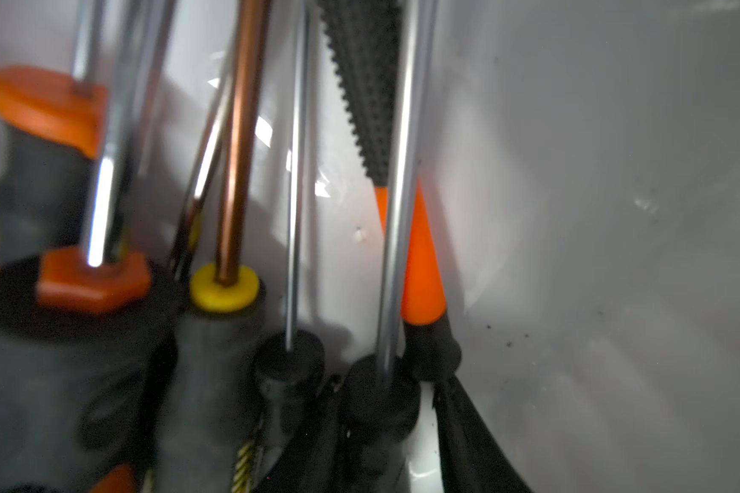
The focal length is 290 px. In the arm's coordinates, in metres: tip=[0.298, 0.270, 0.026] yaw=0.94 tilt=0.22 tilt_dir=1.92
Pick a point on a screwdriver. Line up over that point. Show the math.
Screwdriver: pixel (80, 308)
Spot straight below the gripper: (391, 395)
Offset right in the picture ≈ -0.057 m
Offset up in the picture ≈ 0.049 m
Picture right, in the arm's axes = (cos(yaw), sin(yaw)) = (cos(0.94), sin(0.94)) = (0.590, 0.808)
Picture up, in the arm's axes = (-sin(yaw), cos(yaw)) = (-0.808, 0.590)
Move = offset right * picture right + offset up * picture up = -0.057 * (0.590, 0.808) + 0.049 * (-0.808, 0.590) = (-0.073, -0.017) m
Goal = tip + move = (0.298, 0.270) + (-0.073, -0.017) = (0.225, 0.253) m
Length of the move = sqrt((-0.073)^2 + (-0.017)^2) = 0.075 m
Lined up already (within 0.02 m)? 0.075 >= 0.02, so no
